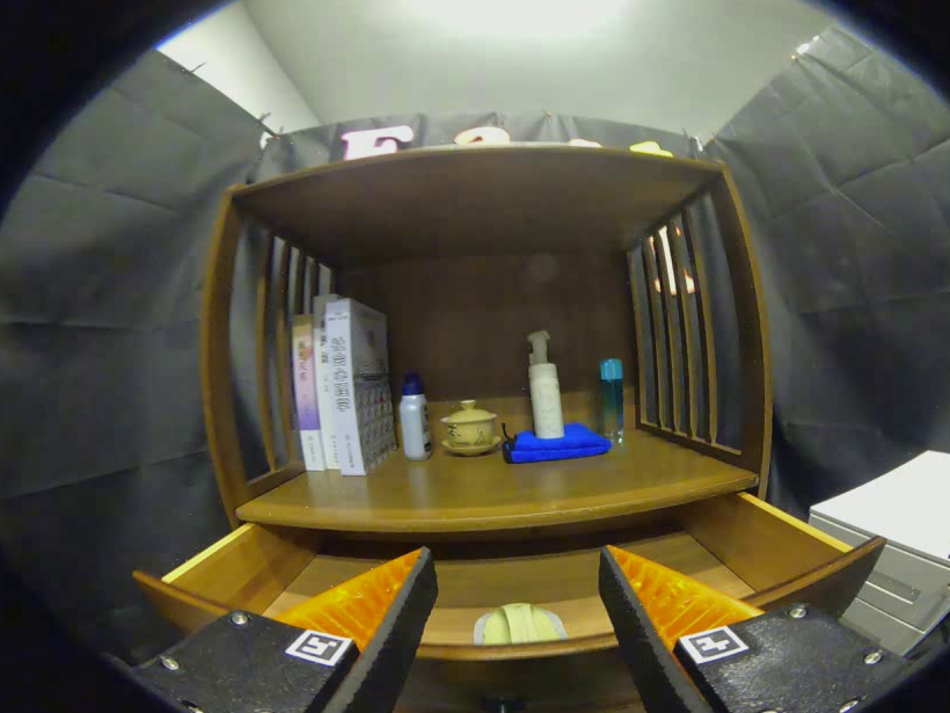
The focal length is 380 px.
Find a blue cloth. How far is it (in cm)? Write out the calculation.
Location: (578, 444)
Endpoints: (510, 448), (603, 436)
Size in the image = √((603 - 510)² + (448 - 436)²) = 94 px
True size ≈ 12.5 cm
Depth = focal length × true size / size in the image = 380 × 12.5 / 94 = 50.5 cm
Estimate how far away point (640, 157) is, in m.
0.307
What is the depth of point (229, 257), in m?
0.286
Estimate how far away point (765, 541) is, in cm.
26.6
